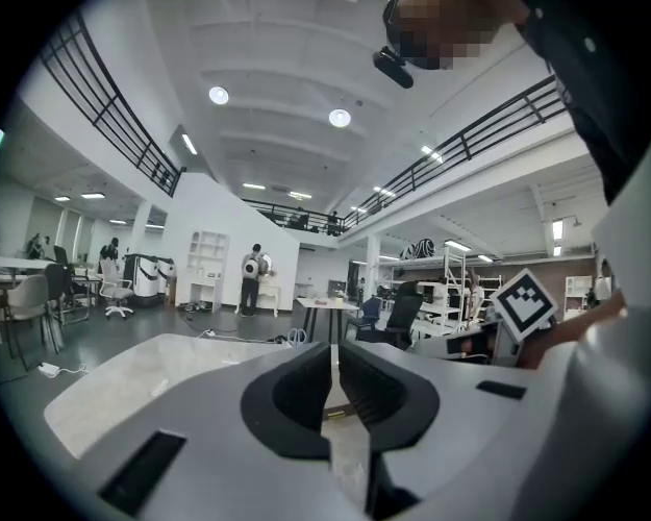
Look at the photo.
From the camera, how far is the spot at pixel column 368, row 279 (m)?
About 3.741m.
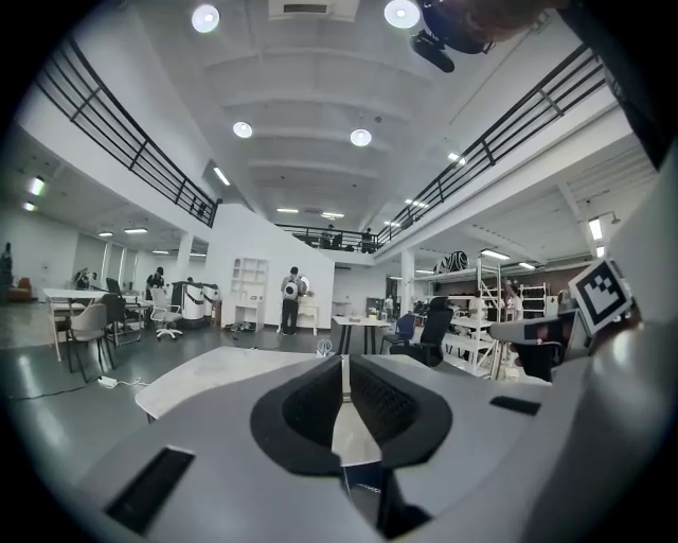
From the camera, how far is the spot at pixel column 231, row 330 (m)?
About 3.129m.
